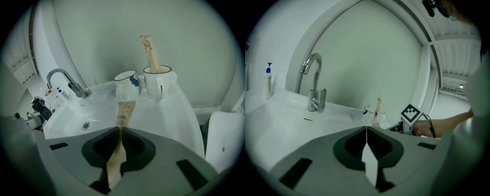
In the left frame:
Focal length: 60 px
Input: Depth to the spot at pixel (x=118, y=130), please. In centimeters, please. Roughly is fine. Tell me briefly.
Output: Looks like 10 cm.
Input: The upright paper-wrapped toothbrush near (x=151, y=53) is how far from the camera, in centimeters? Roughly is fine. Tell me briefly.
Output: Roughly 13 cm from the viewpoint.
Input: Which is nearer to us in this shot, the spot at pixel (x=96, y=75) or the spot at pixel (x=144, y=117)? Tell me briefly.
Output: I'd say the spot at pixel (x=144, y=117).
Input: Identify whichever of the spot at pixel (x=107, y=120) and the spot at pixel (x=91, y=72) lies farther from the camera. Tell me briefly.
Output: The spot at pixel (x=91, y=72) sits farther back.
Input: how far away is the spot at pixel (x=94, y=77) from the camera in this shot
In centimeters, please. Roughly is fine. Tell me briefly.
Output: It's 48 cm away.
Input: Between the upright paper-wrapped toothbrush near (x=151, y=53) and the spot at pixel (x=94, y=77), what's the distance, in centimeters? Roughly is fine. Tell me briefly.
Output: Looks like 49 cm.
